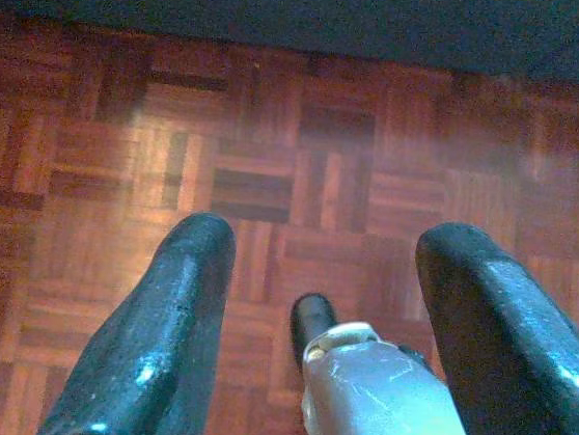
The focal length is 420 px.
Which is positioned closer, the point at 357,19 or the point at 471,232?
the point at 471,232

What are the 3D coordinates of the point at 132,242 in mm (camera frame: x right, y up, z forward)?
(-248, -40, 665)

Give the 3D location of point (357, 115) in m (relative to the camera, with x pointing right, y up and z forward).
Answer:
(0.114, 0.170, 0.704)

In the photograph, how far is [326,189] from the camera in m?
0.689

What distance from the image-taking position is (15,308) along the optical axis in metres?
0.649

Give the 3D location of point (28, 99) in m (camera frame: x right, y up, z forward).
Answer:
(-0.423, 0.192, 0.682)

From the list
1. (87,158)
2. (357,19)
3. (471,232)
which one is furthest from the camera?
(87,158)

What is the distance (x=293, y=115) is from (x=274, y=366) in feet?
1.335

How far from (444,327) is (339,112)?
2.124 ft

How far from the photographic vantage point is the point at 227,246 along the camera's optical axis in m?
0.097

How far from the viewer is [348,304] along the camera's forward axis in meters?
0.665

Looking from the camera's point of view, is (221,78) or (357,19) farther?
(221,78)

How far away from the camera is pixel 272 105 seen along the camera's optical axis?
27.51 inches

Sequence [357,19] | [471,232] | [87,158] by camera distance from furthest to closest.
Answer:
[87,158] > [357,19] > [471,232]

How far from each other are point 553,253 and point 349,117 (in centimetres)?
41.3

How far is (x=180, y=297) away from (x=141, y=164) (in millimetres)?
659

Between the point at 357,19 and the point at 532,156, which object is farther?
the point at 532,156

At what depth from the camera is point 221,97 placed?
0.694 m

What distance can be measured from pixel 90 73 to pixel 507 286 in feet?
2.482

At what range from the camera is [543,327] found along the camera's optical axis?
60 mm

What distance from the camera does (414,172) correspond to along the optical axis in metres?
0.697

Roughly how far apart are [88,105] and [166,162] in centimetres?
15.9

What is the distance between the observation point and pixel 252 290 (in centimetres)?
66.5
